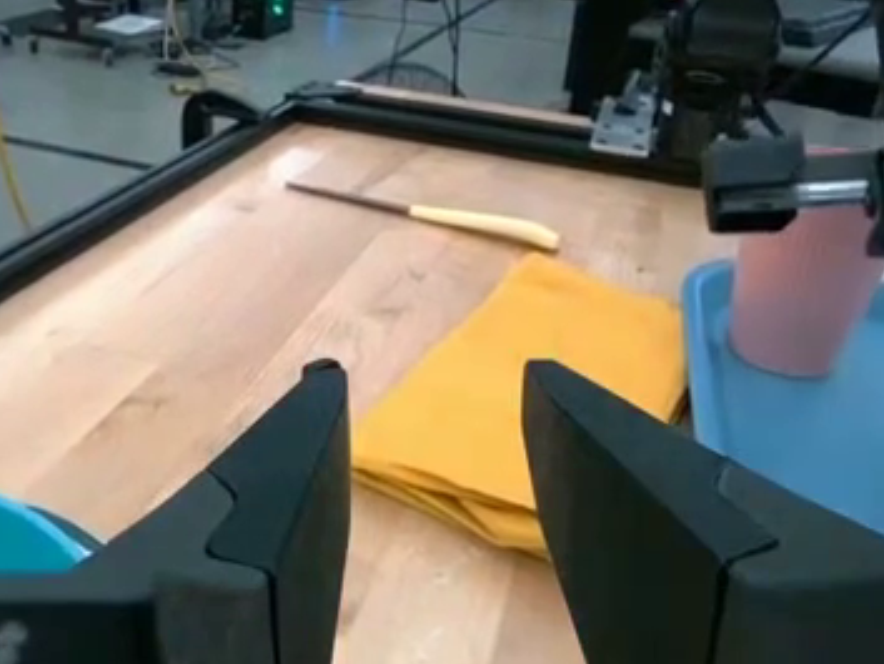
Which side would I find the cup near (807, 274) on relative to my fingers, left or right?
Looks like right.
How far ahead of the fingertips is the cup near (807, 274), measured along the gripper's pointing direction? Answer in centimeters.
Roughly 27.4 centimetres.
